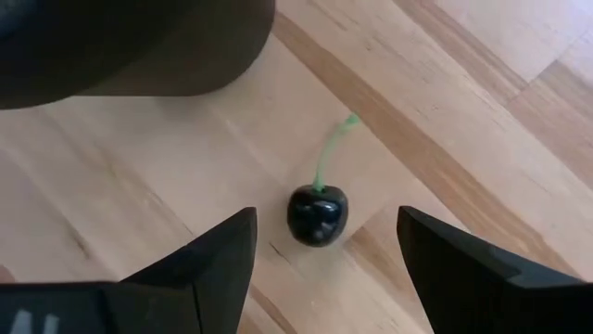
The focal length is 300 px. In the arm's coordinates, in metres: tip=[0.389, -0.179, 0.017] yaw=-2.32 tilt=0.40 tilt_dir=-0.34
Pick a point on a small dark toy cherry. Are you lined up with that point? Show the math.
Small dark toy cherry: pixel (317, 215)
Where the gripper would land: (332, 216)
Gap right in the picture ≈ -0.005 m
Gap up in the picture ≈ 0.001 m
Picture right, in the arm's axes = (cos(yaw), sin(yaw)) = (cos(-2.32), sin(-2.32)) = (-0.681, -0.732)
Picture up, in the arm's axes = (-sin(yaw), cos(yaw)) = (0.732, -0.681)
Move = gap right · picture right + gap up · picture up = -0.005 · (-0.681, -0.732) + 0.001 · (0.732, -0.681) = (0.004, 0.003) m
Goal = tip + move = (0.389, -0.179) + (0.004, 0.003) = (0.393, -0.176) m
Distance to move = √(0.004² + 0.003²) = 0.005 m
Lined up (within 0.02 m)? 0.005 < 0.02, so yes
